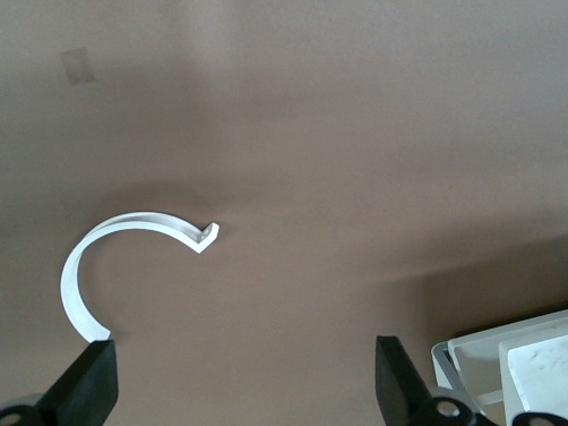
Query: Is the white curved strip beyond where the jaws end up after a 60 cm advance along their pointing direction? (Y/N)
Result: N
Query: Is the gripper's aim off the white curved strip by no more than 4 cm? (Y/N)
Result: N
